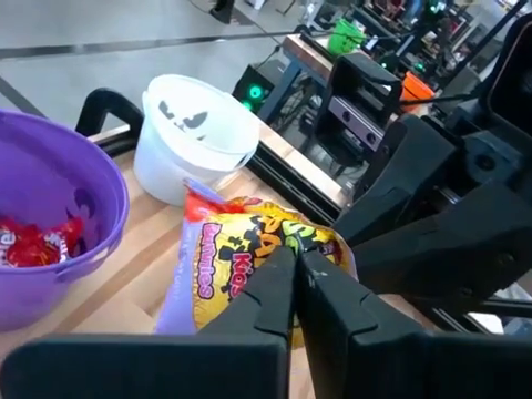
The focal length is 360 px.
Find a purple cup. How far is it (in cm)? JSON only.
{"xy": [2, 297], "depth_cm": 22.5}
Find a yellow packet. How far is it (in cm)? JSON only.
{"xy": [222, 257], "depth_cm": 11.3}
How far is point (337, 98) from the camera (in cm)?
19.9
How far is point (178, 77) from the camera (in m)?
0.464
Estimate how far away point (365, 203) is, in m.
0.137
